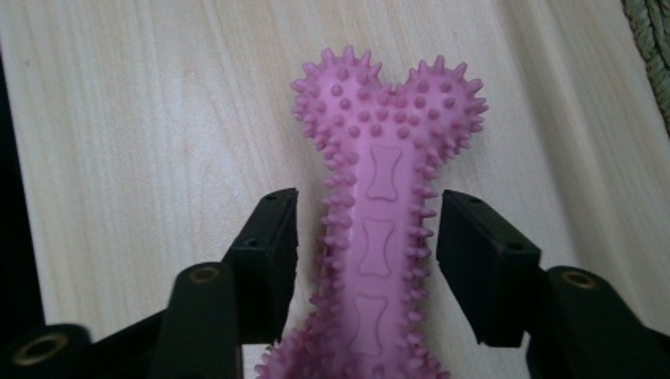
[request] Work out whether point column 482, row 316 or point column 398, row 68 is the more distant one. Answer in a sentence.
[reply] Of point column 482, row 316 and point column 398, row 68, the one with the larger depth is point column 398, row 68.
[request] Depth reading at the bone located at column 376, row 237? Answer in millimeters. Answer in a sentence.
[reply] The bone located at column 376, row 237 is at a depth of 84mm.
[request] From the bone located at column 376, row 237, how far is point column 398, row 68? Answer in millimeters. Answer in a sentence.
[reply] The bone located at column 376, row 237 and point column 398, row 68 are 74mm apart.
[request] How far away does point column 141, row 264 sit from the point where this was shot? Answer in millimeters. Answer in a sentence.
[reply] The estimated depth of point column 141, row 264 from the camera is 123mm.
[request] checking depth order, point column 569, row 105 or point column 331, row 226 nearer the camera? Answer in a sentence.
[reply] In the comparison between point column 569, row 105 and point column 331, row 226, the closer to the camera is point column 331, row 226.
[request] how far away is point column 482, row 316 from point column 454, row 135
Answer in millimeters. Answer in a sentence.
[reply] The estimated distance from point column 482, row 316 to point column 454, row 135 is 43mm.
[request] From the camera, how far is point column 395, row 343? Answer in millimeters. Answer in a sentence.
[reply] Looking through the camera, point column 395, row 343 is about 83mm away.
